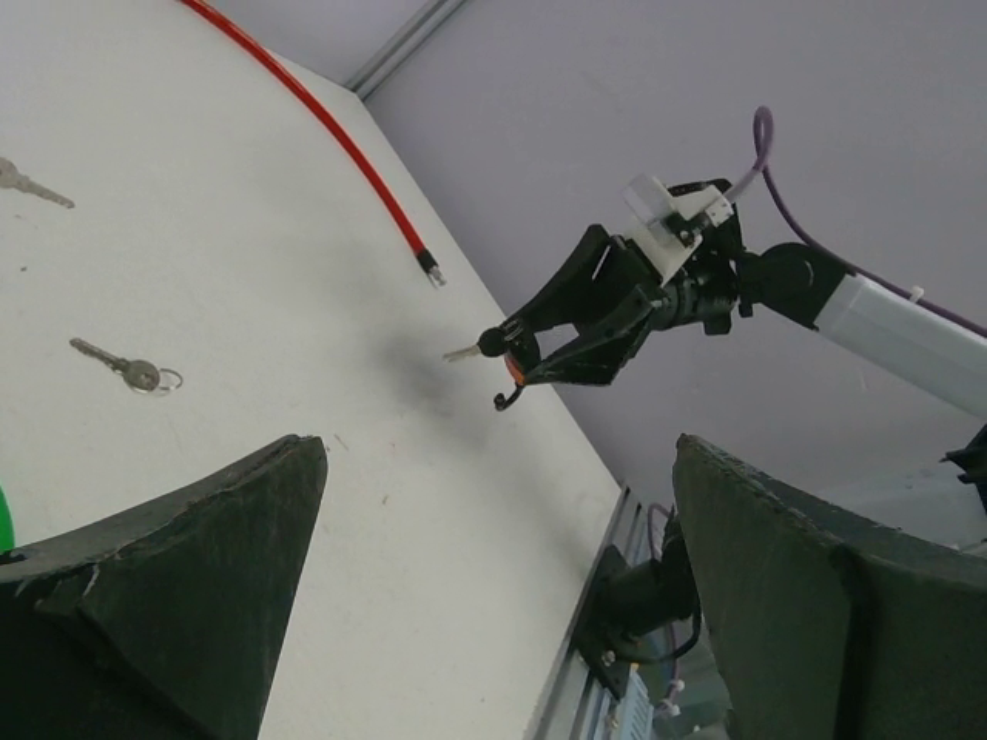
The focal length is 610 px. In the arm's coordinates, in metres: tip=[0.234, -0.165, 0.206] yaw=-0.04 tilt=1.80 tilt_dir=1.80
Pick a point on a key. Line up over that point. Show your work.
Key: at (11, 178)
Spot straight below the gripper: (95, 726)
Offset right in the image ≈ -0.186 m
Offset up in the image ≈ 0.202 m
Image right, in the arm's axes = (cos(yaw), sin(yaw)) = (cos(-0.04), sin(-0.04)) = (0.999, -0.040)
Image up, in the arm's axes = (-sin(yaw), cos(yaw)) = (0.040, 0.999)
Move = offset right × image right + offset up × image up = -0.186 × (0.999, -0.040) + 0.202 × (0.040, 0.999) = (-0.178, 0.209) m
Target = tip + move = (0.234, -0.165) + (-0.178, 0.209) = (0.056, 0.044) m
Length of the move = √((-0.178)² + 0.209²) = 0.275 m
Lined up before the move (within 0.02 m)? 0.275 ≥ 0.02, so no
